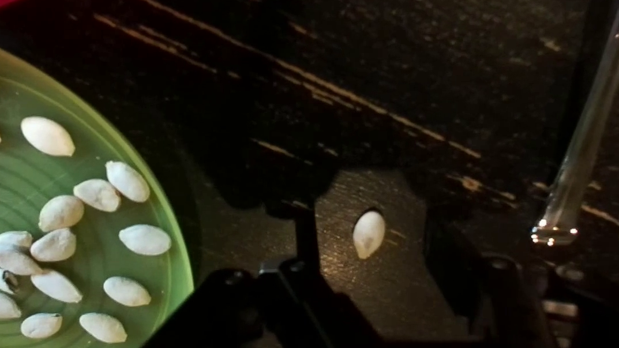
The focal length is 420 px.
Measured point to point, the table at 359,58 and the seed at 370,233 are 7 centimetres apart.
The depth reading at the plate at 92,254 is 17 centimetres.
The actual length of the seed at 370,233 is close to 2 centimetres.
